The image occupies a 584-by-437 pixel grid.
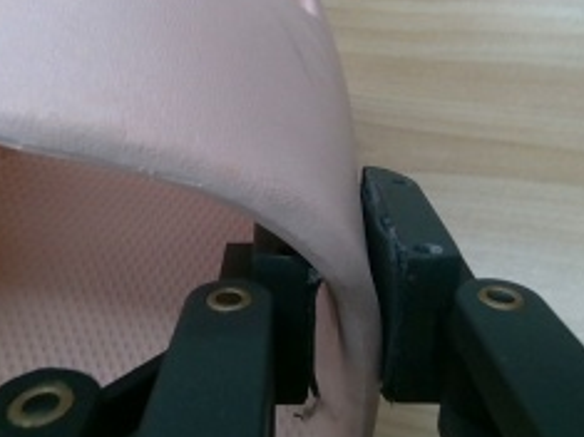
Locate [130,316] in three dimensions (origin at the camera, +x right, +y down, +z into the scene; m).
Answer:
(-0.047, 0.029, 0.160)

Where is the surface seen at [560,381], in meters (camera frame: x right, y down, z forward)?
(0.028, 0.017, 0.057)

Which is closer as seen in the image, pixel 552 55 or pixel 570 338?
pixel 570 338

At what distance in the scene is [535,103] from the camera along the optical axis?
192 millimetres

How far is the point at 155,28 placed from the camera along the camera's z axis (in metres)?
0.081

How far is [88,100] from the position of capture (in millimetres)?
68

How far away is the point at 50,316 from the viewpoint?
152 mm

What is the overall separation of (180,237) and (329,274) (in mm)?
99

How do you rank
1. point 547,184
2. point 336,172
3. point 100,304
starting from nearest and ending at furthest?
point 336,172 < point 100,304 < point 547,184

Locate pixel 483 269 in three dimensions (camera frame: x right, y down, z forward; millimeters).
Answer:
(62, 16, 178)

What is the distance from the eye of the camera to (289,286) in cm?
7.9

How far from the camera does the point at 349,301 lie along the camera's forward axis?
0.266ft

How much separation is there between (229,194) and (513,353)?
0.039 meters

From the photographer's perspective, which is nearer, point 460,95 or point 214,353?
point 214,353

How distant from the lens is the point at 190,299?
2.91 inches

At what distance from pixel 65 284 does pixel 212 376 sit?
0.378 feet

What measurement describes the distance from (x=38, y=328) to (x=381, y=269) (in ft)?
0.350

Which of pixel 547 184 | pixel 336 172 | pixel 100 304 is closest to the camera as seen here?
pixel 336 172

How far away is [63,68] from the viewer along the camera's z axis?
0.232ft

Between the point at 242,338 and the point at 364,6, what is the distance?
19.7 centimetres

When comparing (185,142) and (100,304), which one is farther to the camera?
(100,304)

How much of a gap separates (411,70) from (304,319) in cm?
15.6

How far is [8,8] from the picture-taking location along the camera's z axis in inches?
2.99
